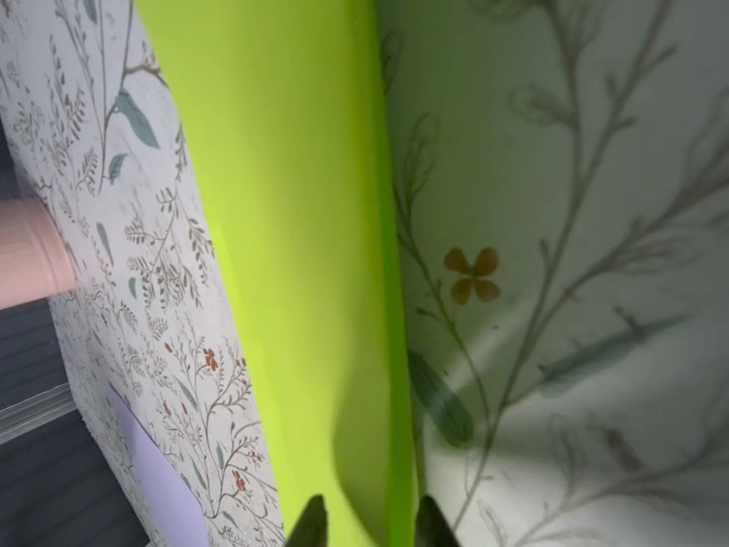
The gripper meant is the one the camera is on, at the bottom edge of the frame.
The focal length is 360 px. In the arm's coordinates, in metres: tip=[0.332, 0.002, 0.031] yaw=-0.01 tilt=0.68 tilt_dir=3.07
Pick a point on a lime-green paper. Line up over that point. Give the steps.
Lime-green paper: pixel (271, 69)
Spot straight below the gripper: (400, 488)
Offset right in the picture ≈ -0.051 m
Offset up in the picture ≈ 0.101 m
Picture right, in the arm's axes = (cos(yaw), sin(yaw)) = (cos(-0.01), sin(-0.01)) = (1.000, -0.010)
Picture up, in the arm's axes = (-sin(yaw), cos(yaw)) = (0.010, 1.000)
Move = offset right × picture right + offset up × picture up = -0.051 × (1.000, -0.010) + 0.101 × (0.010, 1.000) = (-0.050, 0.102) m
New position = tip + move = (0.332, 0.002) + (-0.050, 0.102) = (0.282, 0.104) m
Length of the move = √((-0.050)² + 0.102²) = 0.114 m
Lined up before moving (within 0.02 m)? 0.114 ≥ 0.02, so no
